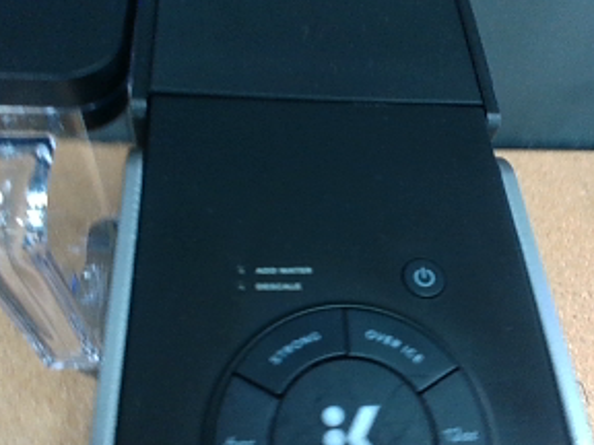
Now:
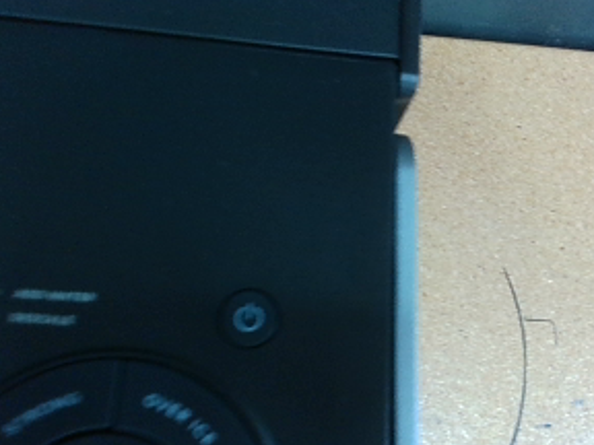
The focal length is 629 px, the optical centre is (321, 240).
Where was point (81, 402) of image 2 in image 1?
[321, 339]
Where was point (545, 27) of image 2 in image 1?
[519, 135]
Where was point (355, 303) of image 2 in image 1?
[497, 263]
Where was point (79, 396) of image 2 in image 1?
[318, 335]
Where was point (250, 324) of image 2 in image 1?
[426, 281]
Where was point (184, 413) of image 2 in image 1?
[396, 341]
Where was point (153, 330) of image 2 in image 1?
[358, 289]
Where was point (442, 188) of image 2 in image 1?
hidden
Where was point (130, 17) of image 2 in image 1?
[293, 91]
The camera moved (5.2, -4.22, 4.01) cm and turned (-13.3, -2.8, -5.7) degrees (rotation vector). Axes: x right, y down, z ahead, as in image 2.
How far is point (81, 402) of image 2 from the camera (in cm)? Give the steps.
In image 1: (321, 339)
Lens distortion: small
Without the rotation = (321, 339) rotated by (13.3, 2.8, 5.7) degrees = (349, 193)
Shift in x = 349 - 81 = 268 px
Pixels from centre = 349 - 321 = 28 px
Depth = (focal length · move right - pixels from centre · move ahead) / shift = (629 · 5.2 - 28 · 4.01) / 268 = (3270.8 - 112.28) / 268 = 3158.52 / 268 = 11.8 cm
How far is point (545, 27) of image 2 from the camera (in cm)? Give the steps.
In image 1: (519, 135)
Lens distortion: small
Without the rotation = (519, 135) rotated by (13.3, 2.8, 5.7) degrees = (586, -3)
Shift in x = 586 - 545 = 41 px
Pixels from centre = 586 - 321 = 265 px
Depth = (focal length · move right - pixels from centre · move ahead) / shift = (629 · 5.2 - 265 · 4.01) / 41 = (3270.8 - 1062.65) / 41 = 2208.15 / 41 = 53.9 cm
